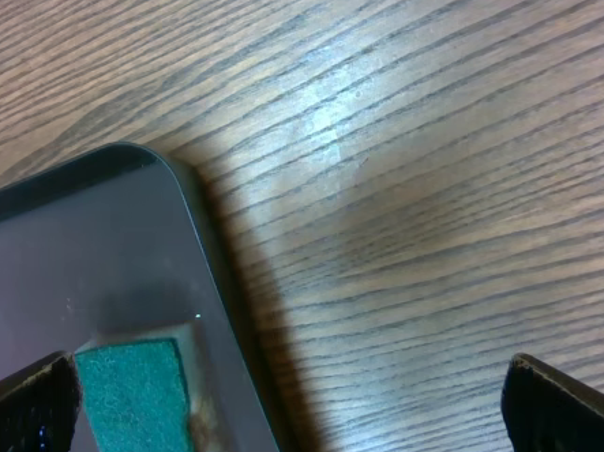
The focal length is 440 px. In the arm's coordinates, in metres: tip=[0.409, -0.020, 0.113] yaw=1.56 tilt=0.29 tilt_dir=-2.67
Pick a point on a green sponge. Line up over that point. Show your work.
Green sponge: at (131, 373)
Spot straight below the gripper: (325, 247)
Offset right in the picture ≈ -0.087 m
Offset up in the picture ≈ -0.058 m
Picture right, in the arm's axes = (cos(yaw), sin(yaw)) = (cos(1.56), sin(1.56)) = (0.011, 1.000)
Picture up, in the arm's axes = (-sin(yaw), cos(yaw)) = (-1.000, 0.011)
Move = offset right × picture right + offset up × picture up = -0.087 × (0.011, 1.000) + (-0.058) × (-1.000, 0.011) = (0.057, -0.088) m
New position = tip + move = (0.409, -0.020) + (0.057, -0.088) = (0.466, -0.108) m
Length of the move = √(0.057² + (-0.088)²) = 0.105 m
Lined up to begin with (within 0.02 m)? 0.105 ≥ 0.02, so no
